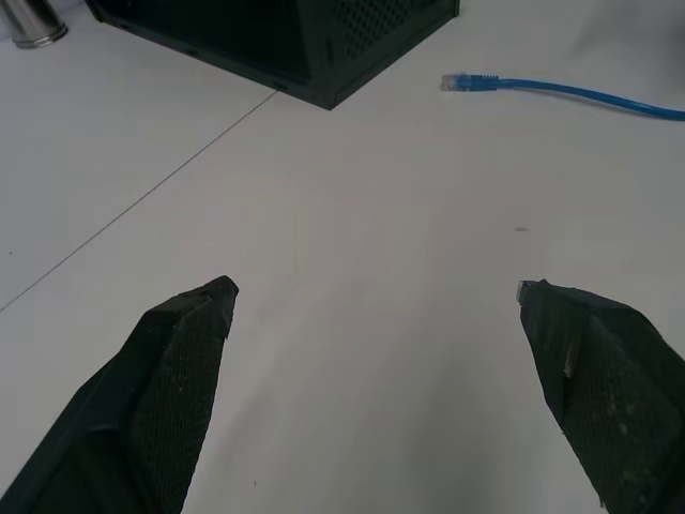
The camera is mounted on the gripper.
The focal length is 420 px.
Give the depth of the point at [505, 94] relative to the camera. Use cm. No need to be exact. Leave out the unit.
31
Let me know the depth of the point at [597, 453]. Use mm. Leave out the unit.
70
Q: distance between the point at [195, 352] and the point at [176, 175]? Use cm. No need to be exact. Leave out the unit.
25
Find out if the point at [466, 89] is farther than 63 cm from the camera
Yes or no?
No.
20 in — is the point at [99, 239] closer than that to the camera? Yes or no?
Yes.
